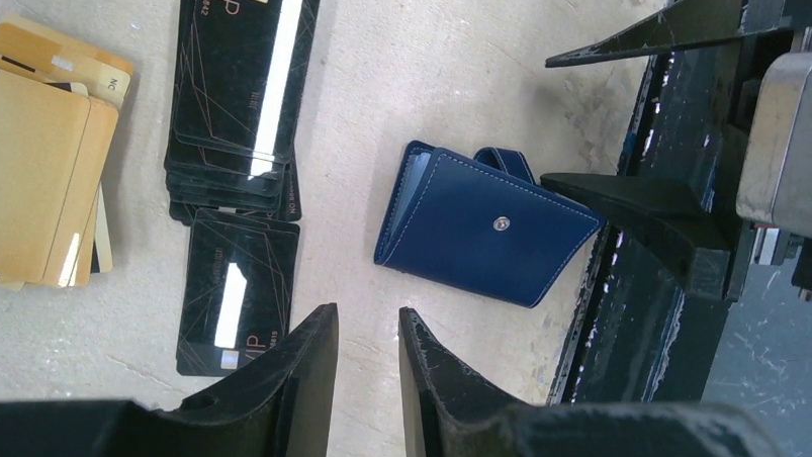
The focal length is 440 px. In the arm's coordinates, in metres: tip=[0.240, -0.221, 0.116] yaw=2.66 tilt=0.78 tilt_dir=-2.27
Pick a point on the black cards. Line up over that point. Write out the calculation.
Black cards: pixel (233, 98)
Going straight down, the gripper lands at: (335, 270)
Gap right in the image ≈ -0.051 m
Gap up in the image ≈ 0.089 m
Image right, in the arm's axes = (cos(yaw), sin(yaw)) = (cos(2.66), sin(2.66)) = (-0.886, 0.463)
Image up, in the arm's axes = (-sin(yaw), cos(yaw)) = (-0.463, -0.886)
Move = gap right × image right + gap up × image up = -0.051 × (-0.886, 0.463) + 0.089 × (-0.463, -0.886) = (0.004, -0.102) m
Target = tip + move = (0.240, -0.221) + (0.004, -0.102) = (0.244, -0.323) m
Distance to move = √(0.004² + (-0.102)²) = 0.102 m
Lined up before the move (within 0.02 m)? 0.102 ≥ 0.02, so no
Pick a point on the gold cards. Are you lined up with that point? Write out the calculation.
Gold cards: pixel (25, 180)
Going straight down, the gripper lands at: (335, 270)
Gap right in the image ≈ -0.137 m
Gap up in the image ≈ 0.048 m
Image right, in the arm's axes = (cos(yaw), sin(yaw)) = (cos(2.66), sin(2.66)) = (-0.886, 0.463)
Image up, in the arm's axes = (-sin(yaw), cos(yaw)) = (-0.463, -0.886)
Move = gap right × image right + gap up × image up = -0.137 × (-0.886, 0.463) + 0.048 × (-0.463, -0.886) = (0.099, -0.106) m
Target = tip + move = (0.240, -0.221) + (0.099, -0.106) = (0.339, -0.327) m
Distance to move = √(0.099² + (-0.106)²) = 0.145 m
Lined up (within 0.02 m)? 0.145 ≥ 0.02, so no
